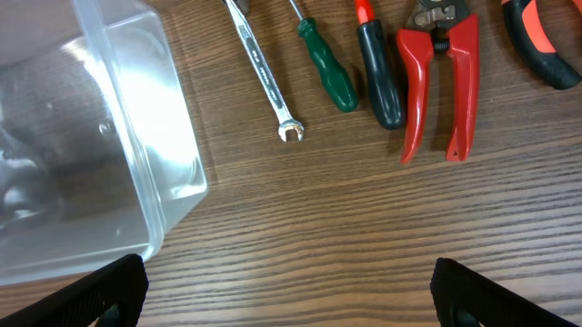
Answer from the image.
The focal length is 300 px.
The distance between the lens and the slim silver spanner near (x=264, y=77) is twenty-two centimetres.
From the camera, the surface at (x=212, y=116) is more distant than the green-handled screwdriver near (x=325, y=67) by four centimetres.
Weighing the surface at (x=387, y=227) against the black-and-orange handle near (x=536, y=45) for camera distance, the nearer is the black-and-orange handle near (x=536, y=45).
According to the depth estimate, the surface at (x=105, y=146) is twenty-seven centimetres from the camera.
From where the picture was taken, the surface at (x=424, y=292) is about twenty-five centimetres away.
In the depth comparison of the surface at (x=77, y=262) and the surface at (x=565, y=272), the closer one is the surface at (x=565, y=272).
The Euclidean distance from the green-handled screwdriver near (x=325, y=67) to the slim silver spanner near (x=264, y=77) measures five centimetres.
